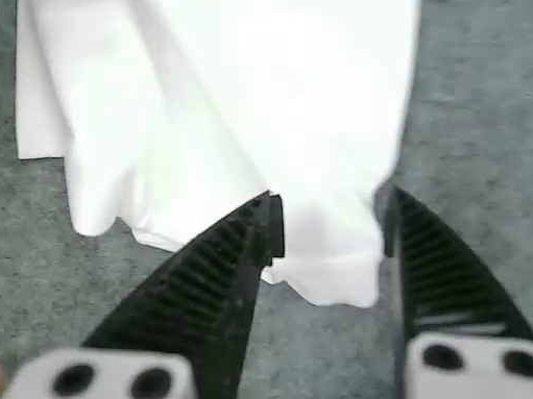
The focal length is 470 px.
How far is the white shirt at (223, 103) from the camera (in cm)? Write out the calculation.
Physical size ~ 16.3 cm
Endpoints: (16, 103), (407, 103)
Size in the image = 407 - 16 = 391 px
Depth = focal length * physical size / size in the image = 470 * 16.3 / 391 = 19.6 cm
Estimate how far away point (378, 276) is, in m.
0.243
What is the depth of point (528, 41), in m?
0.220
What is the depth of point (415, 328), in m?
0.083
